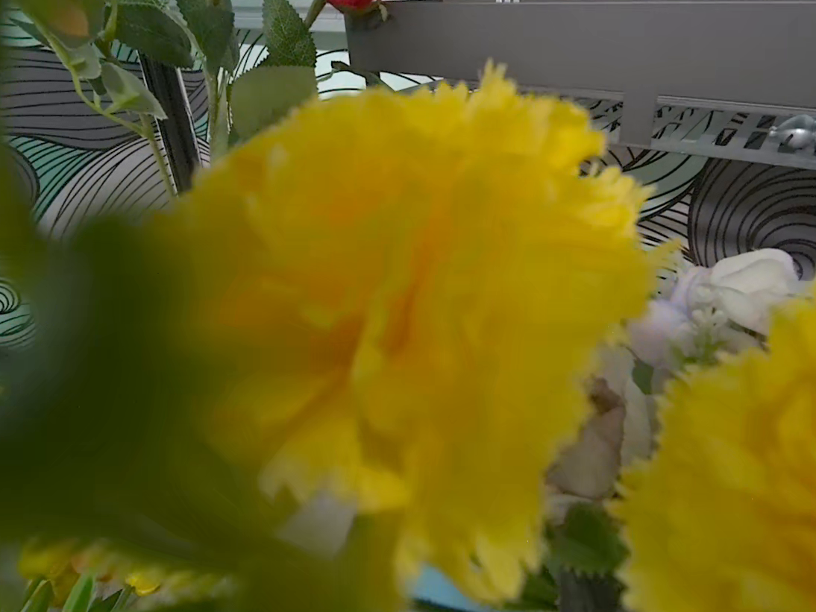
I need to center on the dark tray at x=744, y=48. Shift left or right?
Right!
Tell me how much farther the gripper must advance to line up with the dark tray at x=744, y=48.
The dark tray at x=744, y=48 is 173 mm ahead.
